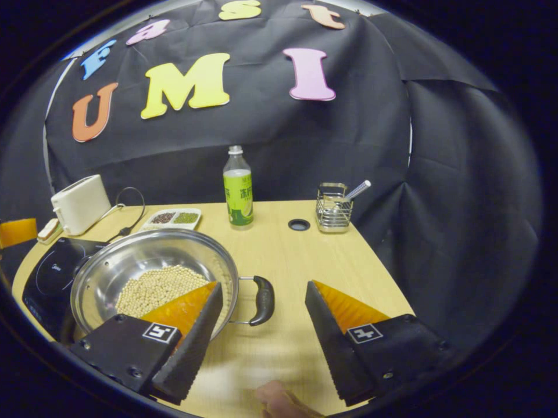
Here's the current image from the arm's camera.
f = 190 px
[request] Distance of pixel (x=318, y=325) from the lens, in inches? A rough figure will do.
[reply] About 4 inches.
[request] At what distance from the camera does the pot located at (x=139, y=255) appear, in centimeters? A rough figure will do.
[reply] About 28 centimeters.
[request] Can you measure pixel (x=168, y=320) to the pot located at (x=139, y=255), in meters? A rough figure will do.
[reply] About 0.29 meters.
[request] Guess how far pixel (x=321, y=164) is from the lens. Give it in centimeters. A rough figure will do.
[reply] About 68 centimeters.
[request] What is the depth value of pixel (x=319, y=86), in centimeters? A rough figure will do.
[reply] About 53 centimeters.
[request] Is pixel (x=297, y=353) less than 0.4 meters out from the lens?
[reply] Yes.
